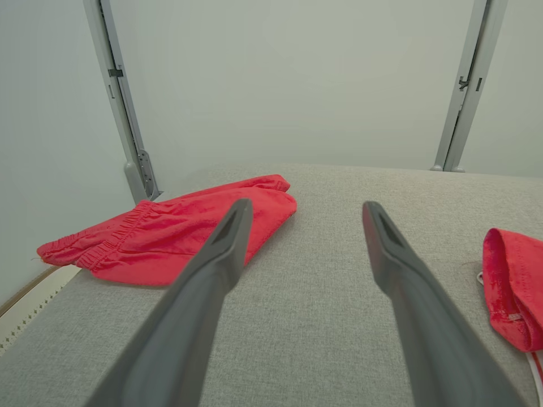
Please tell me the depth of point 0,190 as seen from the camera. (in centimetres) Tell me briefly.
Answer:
Roughly 52.1 centimeters from the viewpoint.
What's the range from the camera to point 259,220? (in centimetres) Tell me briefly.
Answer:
The depth is 30.1 centimeters.
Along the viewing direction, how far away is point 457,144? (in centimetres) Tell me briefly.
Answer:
76.6 centimeters, roughly.
